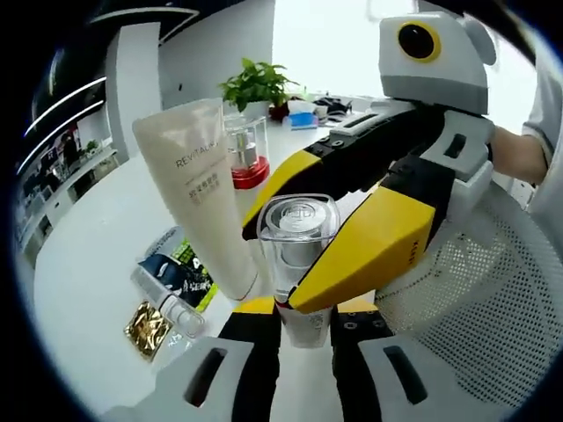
Which one is farther, camera-wise: pixel (273, 111) or pixel (203, 244)? pixel (273, 111)
Can you tell me which is farther away, pixel (205, 198) or pixel (307, 365)? pixel (307, 365)
Depth reading at pixel (201, 162)? In metres, please. Round it. 0.08 meters
